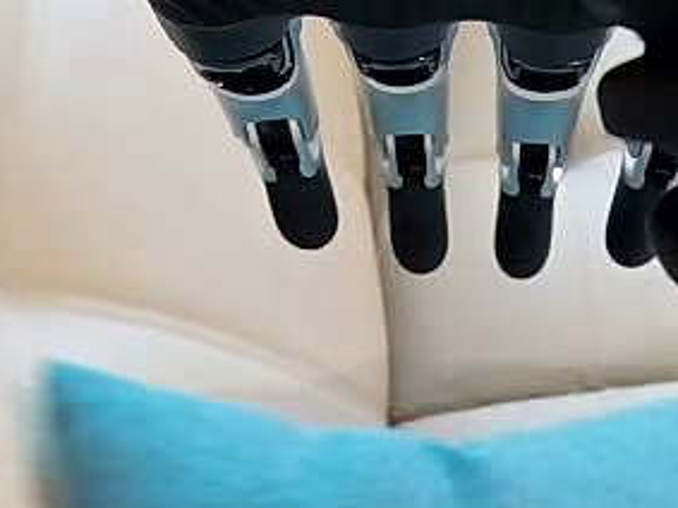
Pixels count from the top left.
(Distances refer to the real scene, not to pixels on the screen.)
Between point (571, 68) and point (631, 73), how far is it? Around 0.080 m, point to point.
what is distance of point (612, 327) to the camera It's roughly 0.566 m from the lens.
If I'm looking through this camera, how far away is point (568, 130)? About 0.165 m.
what is distance between point (568, 130) and point (523, 406) Estimated: 0.430 m.
What's the depth to point (523, 406)? The depth is 0.561 m.
Say the depth of point (571, 68). 0.143 m.
how far point (612, 327) from point (480, 279) About 0.114 m, straight-line.
